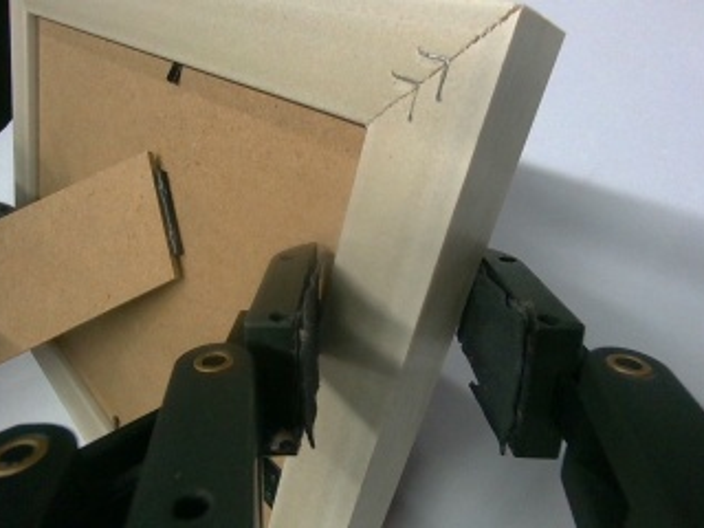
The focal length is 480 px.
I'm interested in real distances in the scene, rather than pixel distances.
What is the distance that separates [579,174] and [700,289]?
6.6cm

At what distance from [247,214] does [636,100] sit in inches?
7.15

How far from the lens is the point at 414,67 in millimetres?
81

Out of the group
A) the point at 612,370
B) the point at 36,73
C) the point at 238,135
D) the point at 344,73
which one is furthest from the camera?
the point at 36,73

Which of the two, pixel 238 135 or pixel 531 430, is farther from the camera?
pixel 238 135

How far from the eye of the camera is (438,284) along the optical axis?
0.282 ft

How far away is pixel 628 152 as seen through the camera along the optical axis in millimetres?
203

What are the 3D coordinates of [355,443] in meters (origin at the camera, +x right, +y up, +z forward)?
(0.001, -0.036, 0.097)

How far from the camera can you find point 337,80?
3.65 inches

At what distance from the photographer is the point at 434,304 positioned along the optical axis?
0.288ft

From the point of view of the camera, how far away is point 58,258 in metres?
0.19

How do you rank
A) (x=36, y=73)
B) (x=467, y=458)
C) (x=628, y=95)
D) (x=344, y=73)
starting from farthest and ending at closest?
(x=36, y=73) → (x=628, y=95) → (x=467, y=458) → (x=344, y=73)

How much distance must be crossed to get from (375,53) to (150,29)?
120mm

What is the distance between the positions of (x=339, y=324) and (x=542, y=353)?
1.56 inches

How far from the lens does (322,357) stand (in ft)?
0.33

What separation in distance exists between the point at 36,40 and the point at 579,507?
0.31 meters

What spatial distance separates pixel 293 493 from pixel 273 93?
9.6 centimetres

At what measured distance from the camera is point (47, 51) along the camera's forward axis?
0.24 m

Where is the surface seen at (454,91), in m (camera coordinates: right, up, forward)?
(0.016, 0.028, 0.077)

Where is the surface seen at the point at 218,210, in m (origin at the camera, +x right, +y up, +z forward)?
(-0.045, 0.018, 0.162)

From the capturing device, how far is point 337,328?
9.8 cm

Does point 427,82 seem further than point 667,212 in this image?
No
